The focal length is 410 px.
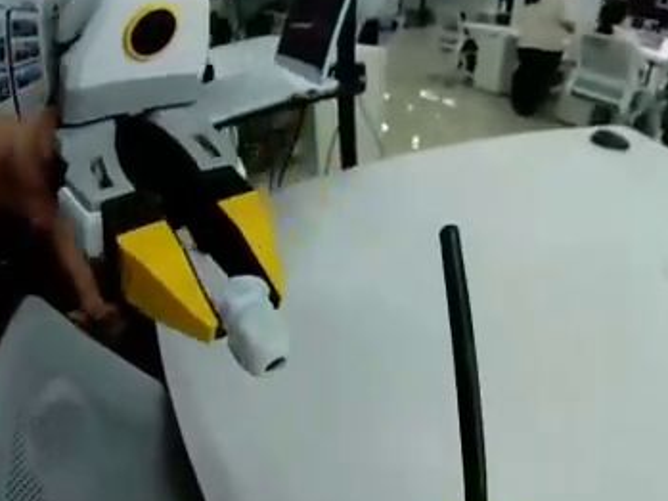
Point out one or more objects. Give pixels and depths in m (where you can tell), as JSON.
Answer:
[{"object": "cable", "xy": [466, 370]}, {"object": "gland", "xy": [257, 333], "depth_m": 0.127}]

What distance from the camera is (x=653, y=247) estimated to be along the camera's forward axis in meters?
0.45

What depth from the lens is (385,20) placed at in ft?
17.05

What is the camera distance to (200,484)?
0.27 m

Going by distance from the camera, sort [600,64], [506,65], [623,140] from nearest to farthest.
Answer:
[623,140], [600,64], [506,65]

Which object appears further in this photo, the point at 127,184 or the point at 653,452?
the point at 653,452

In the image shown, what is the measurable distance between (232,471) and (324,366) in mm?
125

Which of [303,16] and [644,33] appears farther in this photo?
[644,33]

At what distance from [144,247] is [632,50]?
10.043 ft

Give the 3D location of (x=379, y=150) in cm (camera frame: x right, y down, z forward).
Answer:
(25.9, -63.1, 248.8)

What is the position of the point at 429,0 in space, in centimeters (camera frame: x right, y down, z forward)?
(104.7, -370.9, 503.4)

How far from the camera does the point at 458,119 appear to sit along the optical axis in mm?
3220

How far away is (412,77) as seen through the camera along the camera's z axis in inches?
172.24

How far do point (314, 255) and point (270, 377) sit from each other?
17.9 cm

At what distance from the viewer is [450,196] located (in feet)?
1.92

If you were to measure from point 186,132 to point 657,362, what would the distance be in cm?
43.7

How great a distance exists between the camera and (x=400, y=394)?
318 mm

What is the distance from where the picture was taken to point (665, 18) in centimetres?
217.0
